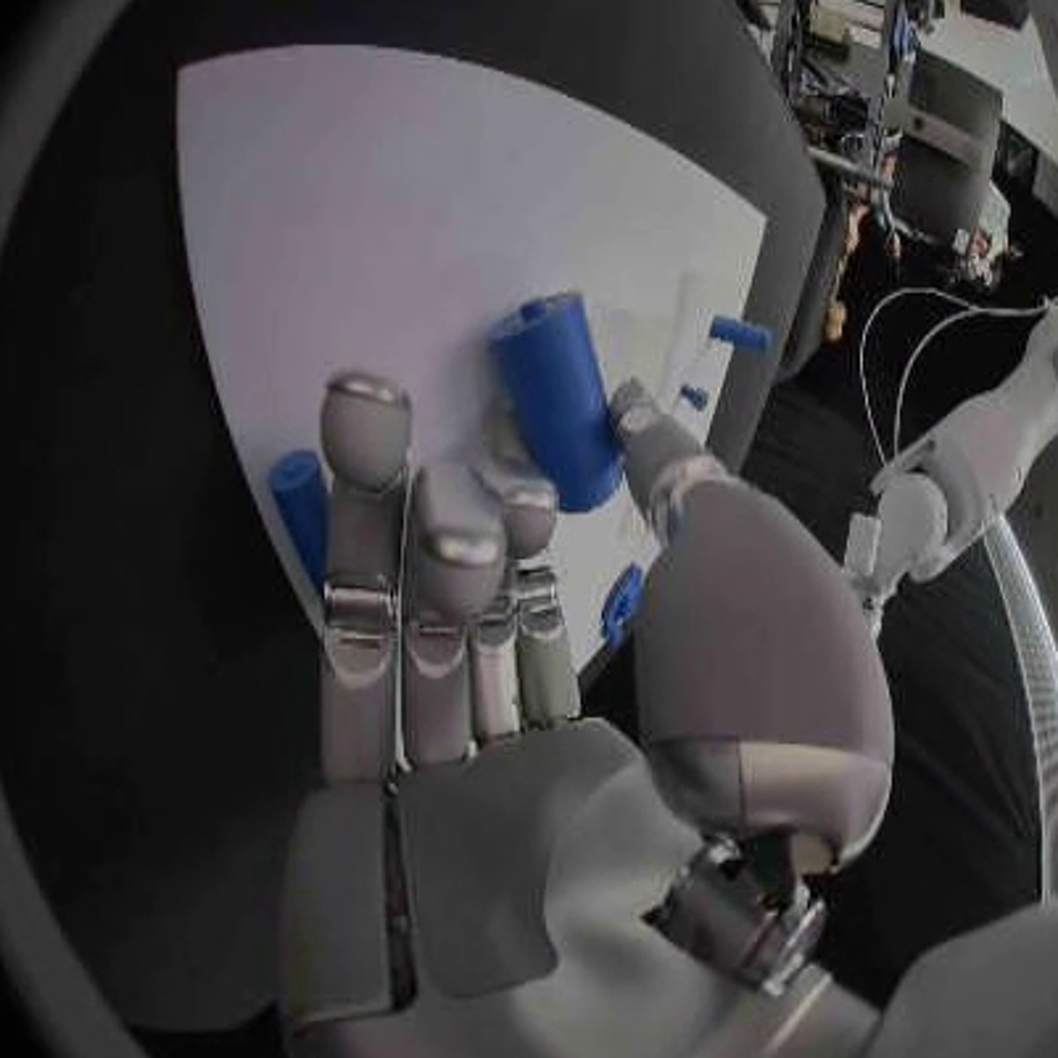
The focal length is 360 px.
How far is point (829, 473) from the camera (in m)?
1.828
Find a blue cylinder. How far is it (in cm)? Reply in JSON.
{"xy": [558, 394], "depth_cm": 11.6}
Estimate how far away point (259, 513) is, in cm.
7.6
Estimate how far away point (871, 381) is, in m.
2.254
